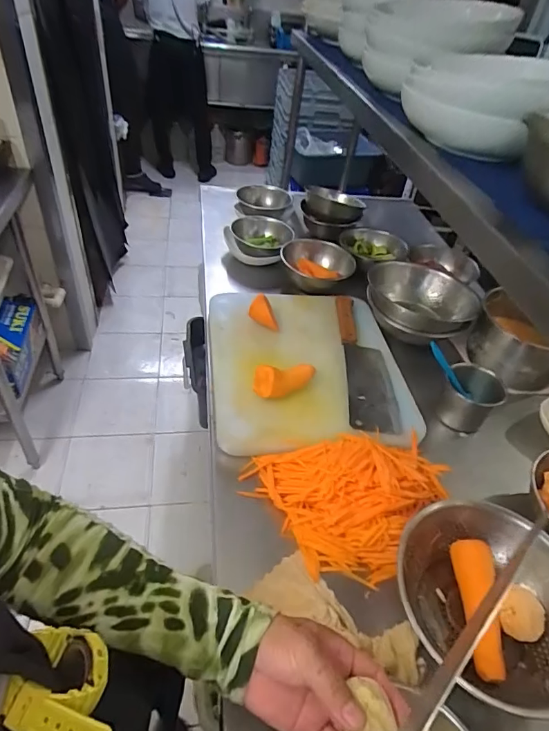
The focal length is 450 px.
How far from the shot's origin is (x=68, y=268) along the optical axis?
66.79 inches

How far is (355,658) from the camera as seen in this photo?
0.386m

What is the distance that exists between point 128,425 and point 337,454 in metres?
1.227

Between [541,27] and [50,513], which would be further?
[541,27]

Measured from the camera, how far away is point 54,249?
160.5 cm

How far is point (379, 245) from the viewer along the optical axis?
111.2 centimetres

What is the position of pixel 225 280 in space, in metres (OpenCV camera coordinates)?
(-0.114, -0.196, 1.033)

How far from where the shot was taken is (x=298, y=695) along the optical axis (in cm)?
37.3

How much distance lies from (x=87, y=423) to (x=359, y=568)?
4.462ft

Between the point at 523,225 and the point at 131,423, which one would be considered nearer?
the point at 523,225

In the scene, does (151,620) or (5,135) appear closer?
(151,620)

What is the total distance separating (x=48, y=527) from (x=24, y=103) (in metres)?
1.422

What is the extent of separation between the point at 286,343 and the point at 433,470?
13.39 inches

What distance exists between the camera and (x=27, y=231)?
4.840ft

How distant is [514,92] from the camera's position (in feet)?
1.540

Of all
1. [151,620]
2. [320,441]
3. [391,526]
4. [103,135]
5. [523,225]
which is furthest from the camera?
[103,135]

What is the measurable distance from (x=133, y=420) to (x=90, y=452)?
18.6 centimetres

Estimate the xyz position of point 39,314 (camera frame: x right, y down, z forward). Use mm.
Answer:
(-850, -183, 1612)

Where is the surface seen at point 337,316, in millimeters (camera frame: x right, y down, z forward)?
(125, -98, 885)

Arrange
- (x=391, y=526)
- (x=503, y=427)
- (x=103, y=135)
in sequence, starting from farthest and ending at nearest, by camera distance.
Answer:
(x=103, y=135) > (x=503, y=427) > (x=391, y=526)

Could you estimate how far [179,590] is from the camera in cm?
39.1

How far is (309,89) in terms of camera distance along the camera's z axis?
214.1 cm

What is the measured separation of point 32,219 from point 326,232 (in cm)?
99.9
